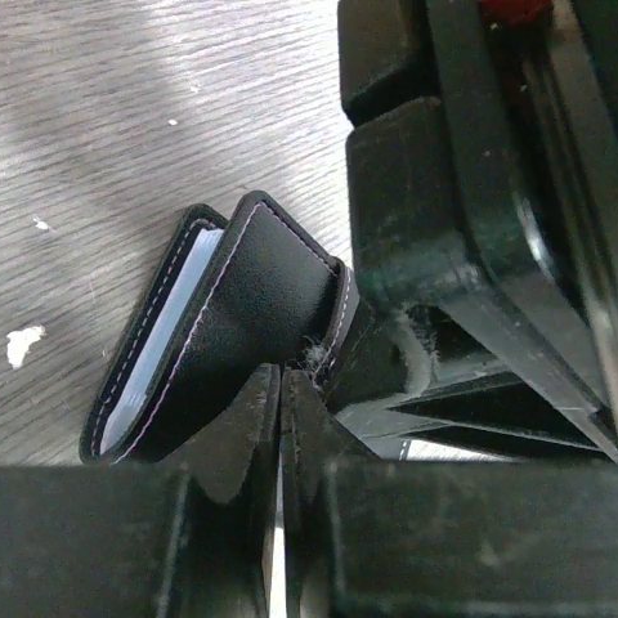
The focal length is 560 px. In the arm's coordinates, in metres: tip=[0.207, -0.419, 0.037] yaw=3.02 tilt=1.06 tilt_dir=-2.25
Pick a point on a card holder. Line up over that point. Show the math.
Card holder: pixel (250, 301)
Where the gripper would land: (276, 379)
Gap right in the picture ~ -0.008 m
Gap up in the picture ~ 0.021 m
Picture right, in the arm's axes = (cos(yaw), sin(yaw)) = (cos(3.02), sin(3.02)) = (-0.993, 0.121)
Picture up, in the arm's axes = (-sin(yaw), cos(yaw)) = (-0.121, -0.993)
Move = gap right * picture right + gap up * picture up = -0.008 * (-0.993, 0.121) + 0.021 * (-0.121, -0.993) = (0.005, -0.022) m
Goal = tip + move = (0.207, -0.419) + (0.005, -0.022) = (0.212, -0.441) m
Distance to move = sqrt(0.005**2 + (-0.022)**2) = 0.023 m
Lined up before the move (within 0.02 m)? 0.023 >= 0.02, so no
